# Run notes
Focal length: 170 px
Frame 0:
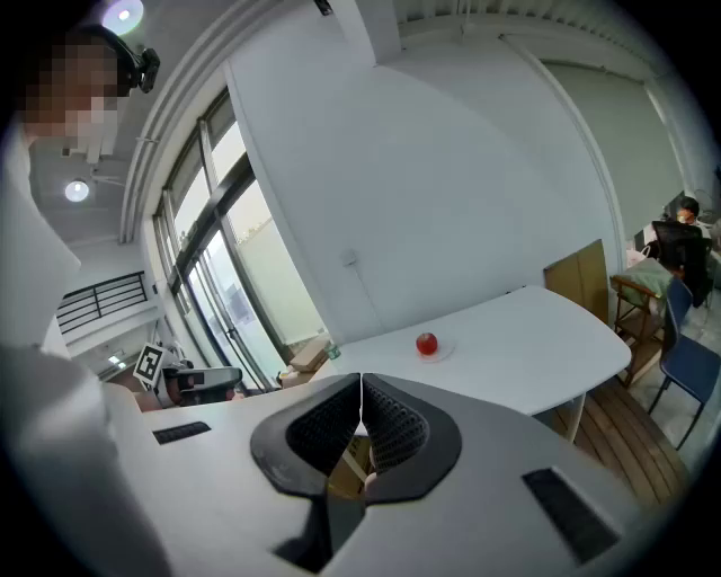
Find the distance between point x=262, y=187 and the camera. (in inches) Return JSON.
{"estimate_in": 39.9}
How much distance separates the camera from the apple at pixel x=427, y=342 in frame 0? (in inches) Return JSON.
{"estimate_in": 22.0}
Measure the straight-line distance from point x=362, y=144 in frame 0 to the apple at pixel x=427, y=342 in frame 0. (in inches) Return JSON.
{"estimate_in": 42.4}
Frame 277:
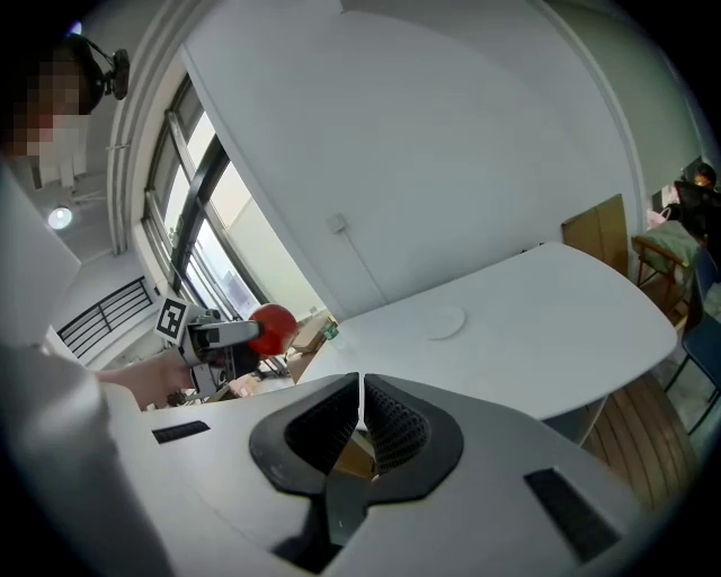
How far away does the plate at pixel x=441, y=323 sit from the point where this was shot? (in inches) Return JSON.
{"estimate_in": 20.0}
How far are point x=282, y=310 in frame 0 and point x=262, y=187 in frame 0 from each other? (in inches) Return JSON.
{"estimate_in": 44.4}
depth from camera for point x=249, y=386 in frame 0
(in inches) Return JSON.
{"estimate_in": 83.1}
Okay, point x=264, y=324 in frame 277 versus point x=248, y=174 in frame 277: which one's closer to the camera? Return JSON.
{"estimate": "point x=264, y=324 in frame 277"}
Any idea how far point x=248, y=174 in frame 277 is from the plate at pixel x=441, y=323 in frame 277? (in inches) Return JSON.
{"estimate_in": 50.3}
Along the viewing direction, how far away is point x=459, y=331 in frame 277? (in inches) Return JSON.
{"estimate_in": 17.2}
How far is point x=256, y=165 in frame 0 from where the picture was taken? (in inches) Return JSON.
{"estimate_in": 38.8}
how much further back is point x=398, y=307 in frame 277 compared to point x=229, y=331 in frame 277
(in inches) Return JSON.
{"estimate_in": 22.9}
